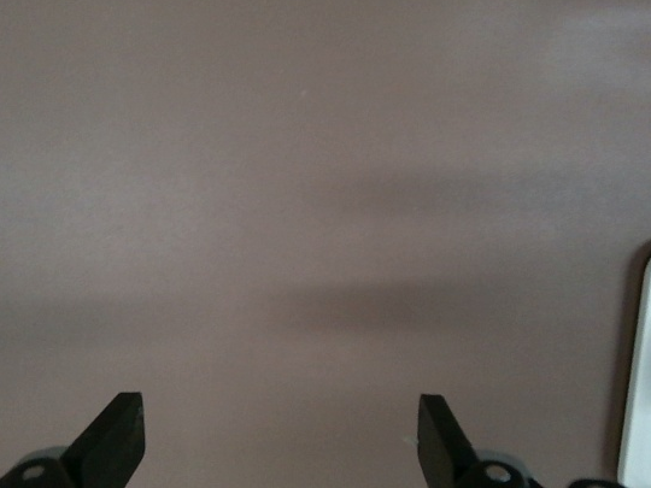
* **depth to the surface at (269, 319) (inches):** 14
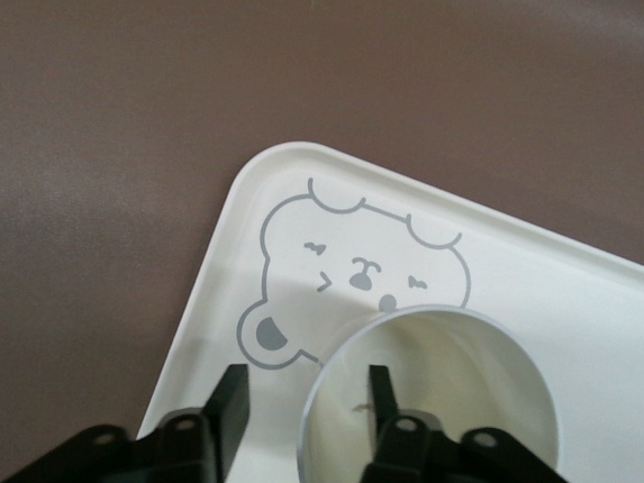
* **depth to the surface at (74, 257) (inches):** 8
